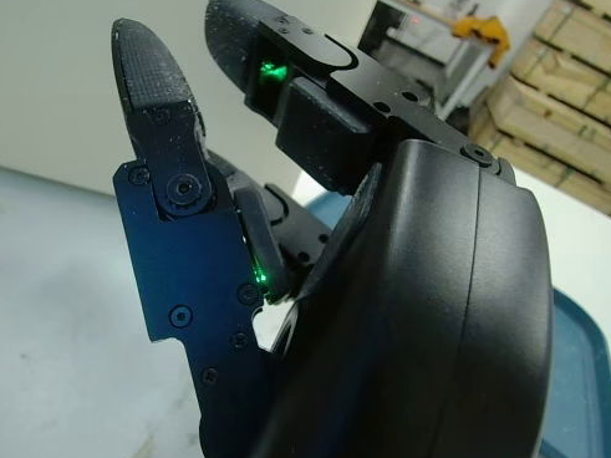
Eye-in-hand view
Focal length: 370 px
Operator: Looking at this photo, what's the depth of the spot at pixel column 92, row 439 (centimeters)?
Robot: 14.6
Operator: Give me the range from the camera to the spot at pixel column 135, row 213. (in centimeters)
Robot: 7.4
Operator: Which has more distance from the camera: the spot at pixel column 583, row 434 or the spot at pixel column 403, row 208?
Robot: spot at pixel column 583, row 434
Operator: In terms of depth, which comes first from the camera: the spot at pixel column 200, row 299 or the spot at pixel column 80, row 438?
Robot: spot at pixel column 200, row 299
